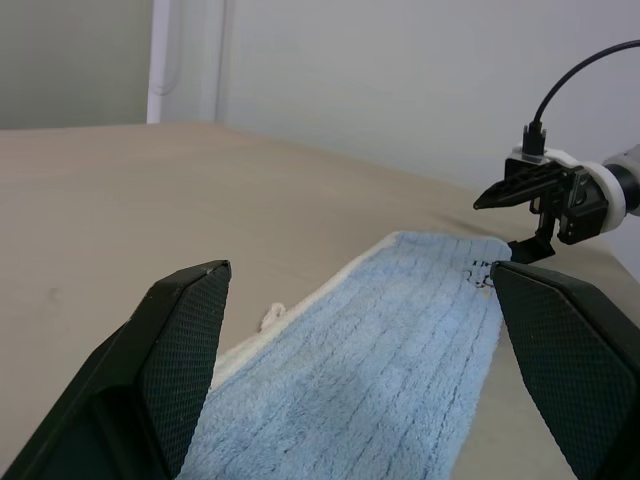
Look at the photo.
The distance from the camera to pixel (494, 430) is 0.175 meters.
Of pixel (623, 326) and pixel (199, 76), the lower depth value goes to pixel (623, 326).
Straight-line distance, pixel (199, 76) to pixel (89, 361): 0.880 meters.
